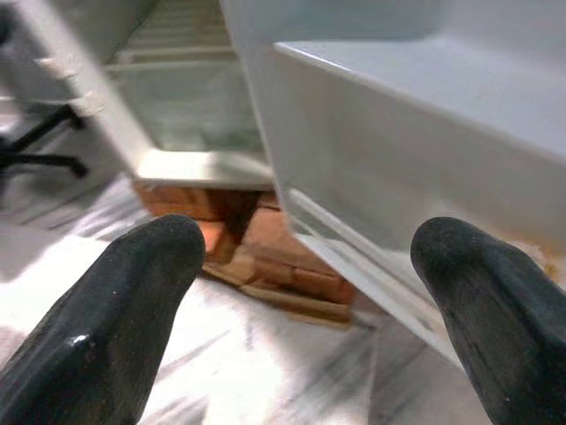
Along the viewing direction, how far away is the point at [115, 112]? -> approx. 28.8 inches
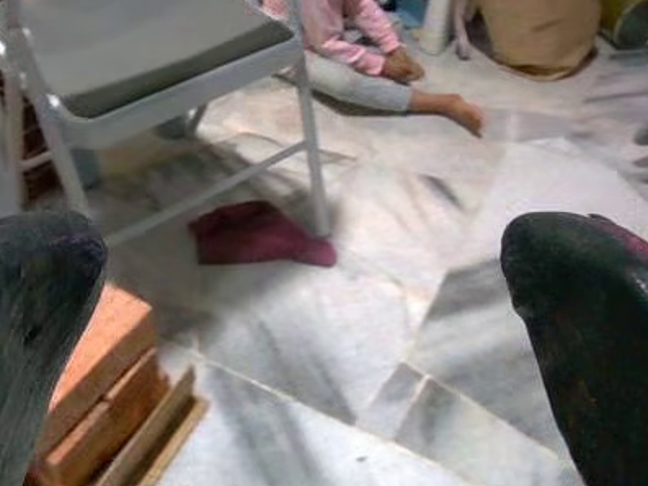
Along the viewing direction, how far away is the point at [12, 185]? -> approx. 25.5 inches
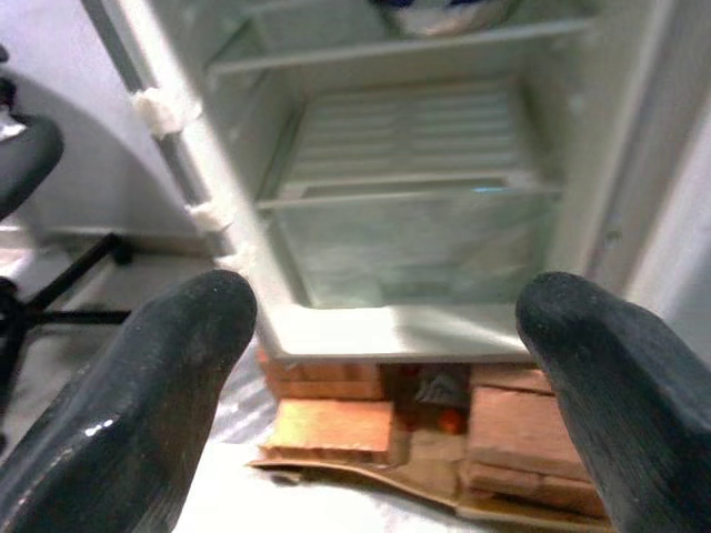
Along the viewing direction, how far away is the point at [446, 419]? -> approx. 32.3 inches
